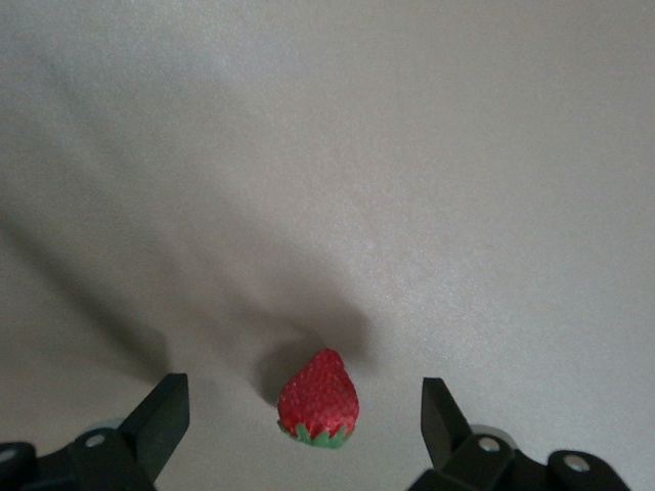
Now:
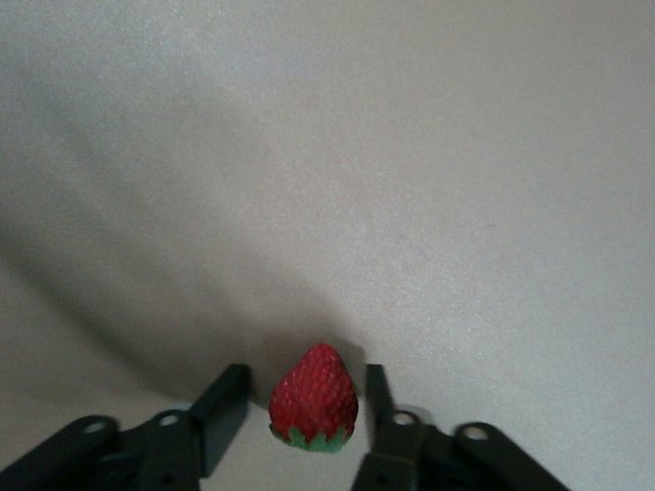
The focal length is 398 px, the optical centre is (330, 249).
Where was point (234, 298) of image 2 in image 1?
[250, 303]
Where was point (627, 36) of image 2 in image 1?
[625, 75]
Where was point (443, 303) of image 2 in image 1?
[441, 315]
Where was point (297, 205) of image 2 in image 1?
[311, 220]
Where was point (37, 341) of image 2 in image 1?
[69, 335]
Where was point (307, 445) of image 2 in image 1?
[312, 441]
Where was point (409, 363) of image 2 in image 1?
[407, 369]
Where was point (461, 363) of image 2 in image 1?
[454, 371]
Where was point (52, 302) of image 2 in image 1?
[84, 301]
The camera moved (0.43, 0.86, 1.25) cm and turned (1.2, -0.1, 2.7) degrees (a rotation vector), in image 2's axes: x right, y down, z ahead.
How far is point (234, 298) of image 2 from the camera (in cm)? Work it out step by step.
In image 1: (250, 303)
Lens distortion: small
Without the rotation = (250, 303) rotated by (-1.2, 0.1, -2.7) degrees = (253, 315)
Shift in x = 253 − 234 = 19 px
Pixels from centre = 253 − 330 = -77 px
Depth = (focal length × move right − pixels from centre × move ahead) ÷ shift = (398 × 0.43 − (-77) × 1.25) ÷ 19 = (171.14 − (-96.25)) ÷ 19 = 267.39 ÷ 19 = 14.1 cm
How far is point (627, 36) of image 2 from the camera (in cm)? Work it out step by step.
In image 1: (625, 75)
Lens distortion: small
Without the rotation = (625, 75) rotated by (-1.2, 0.1, -2.7) degrees = (615, 71)
Shift in y = 71 − 36 = 35 px
Pixels from centre = 71 − 249 = -178 px
Depth = (focal length × move down − pixels from centre × move ahead) ÷ shift = (398 × 0.86 − (-178) × 1.25) ÷ 35 = (342.28 − (-222.5)) ÷ 35 = 564.78 ÷ 35 = 16.1 cm
